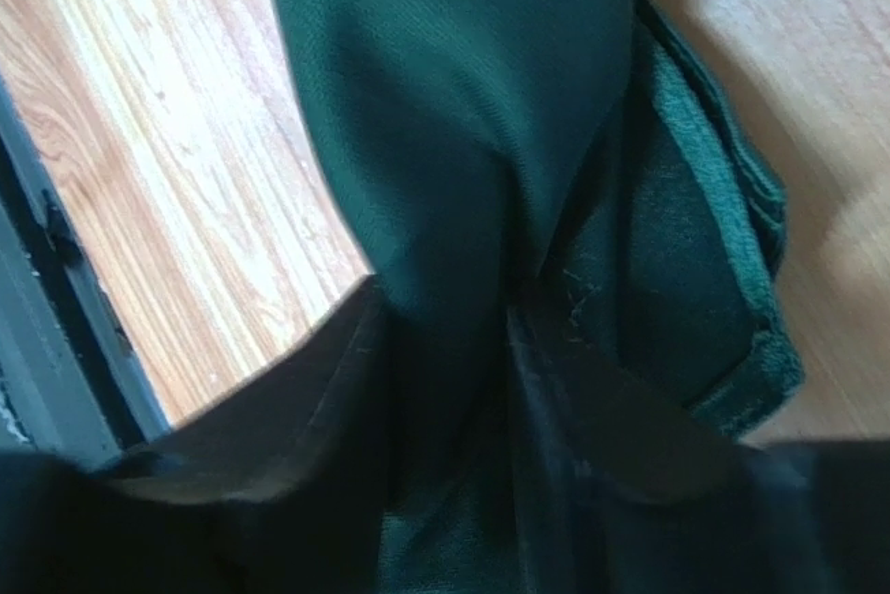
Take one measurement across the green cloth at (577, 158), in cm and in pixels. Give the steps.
Actual size ≈ 5.9 cm
Opposite edges: (335, 197), (742, 133)
Size in pixels = √((742 − 335)² + (197 − 133)²) = 412 px
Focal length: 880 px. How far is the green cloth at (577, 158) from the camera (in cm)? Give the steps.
Distance from the camera = focal length × actual size / size in pixels = 880 × 5.9 / 412 = 12.6 cm
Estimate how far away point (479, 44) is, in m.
0.120
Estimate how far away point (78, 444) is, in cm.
31.7
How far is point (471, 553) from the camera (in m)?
0.130
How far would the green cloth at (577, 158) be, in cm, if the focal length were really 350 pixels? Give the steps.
Distance from the camera = focal length × actual size / size in pixels = 350 × 5.9 / 412 = 5.0 cm
